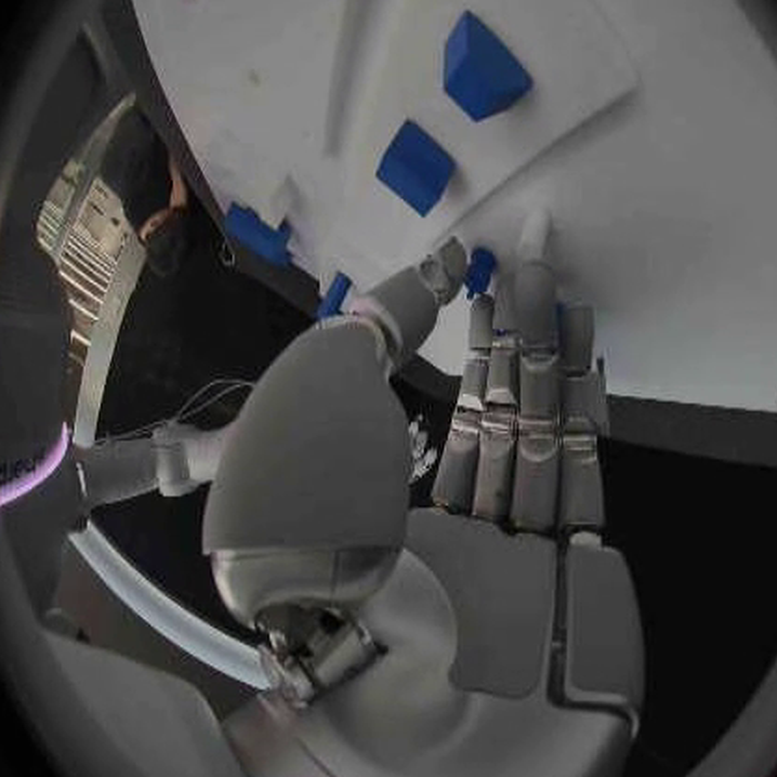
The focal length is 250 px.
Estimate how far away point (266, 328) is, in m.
1.11
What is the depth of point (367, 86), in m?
0.07
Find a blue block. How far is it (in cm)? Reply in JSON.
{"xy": [413, 166], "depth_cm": 6.9}
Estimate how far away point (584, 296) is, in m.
0.11
